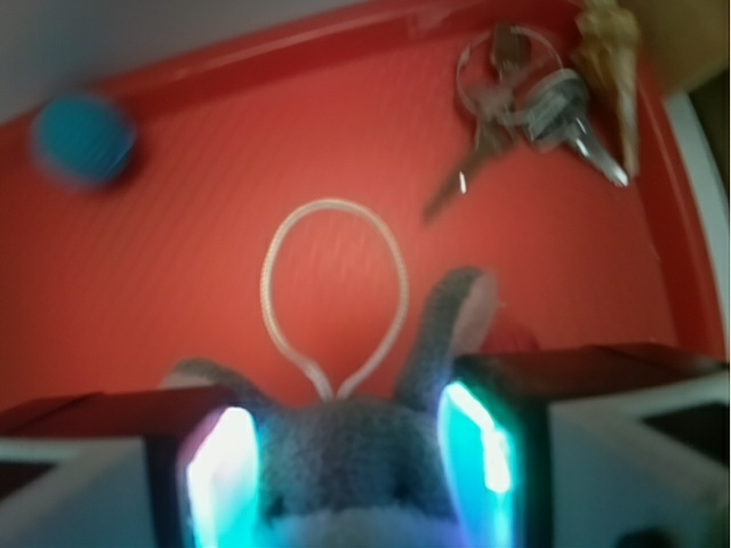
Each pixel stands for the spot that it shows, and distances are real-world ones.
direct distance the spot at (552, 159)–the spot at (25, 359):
285 mm
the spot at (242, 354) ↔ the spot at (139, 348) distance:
52 mm
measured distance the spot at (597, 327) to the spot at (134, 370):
227 mm
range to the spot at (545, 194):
179 mm
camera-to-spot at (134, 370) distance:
180 mm
